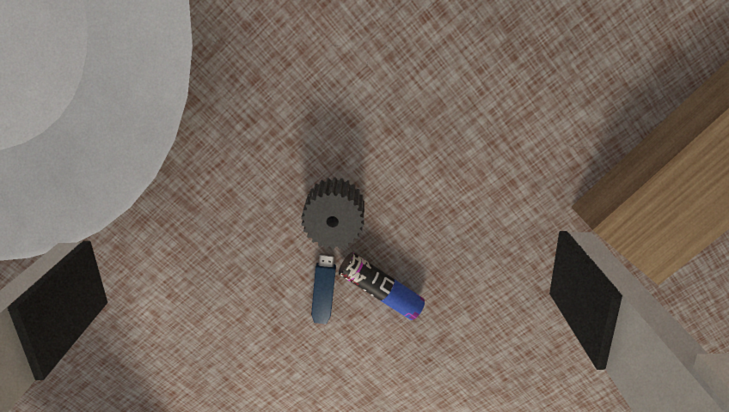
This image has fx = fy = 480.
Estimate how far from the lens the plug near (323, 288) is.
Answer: 27.1cm
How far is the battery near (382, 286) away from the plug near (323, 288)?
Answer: 3.4cm
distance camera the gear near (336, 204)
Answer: 23.3cm
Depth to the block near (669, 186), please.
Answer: 22.0cm
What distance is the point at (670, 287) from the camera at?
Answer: 27.4cm
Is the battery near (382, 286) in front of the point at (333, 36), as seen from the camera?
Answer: no
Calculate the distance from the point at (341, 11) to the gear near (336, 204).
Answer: 8.8cm
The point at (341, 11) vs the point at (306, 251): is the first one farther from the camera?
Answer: no
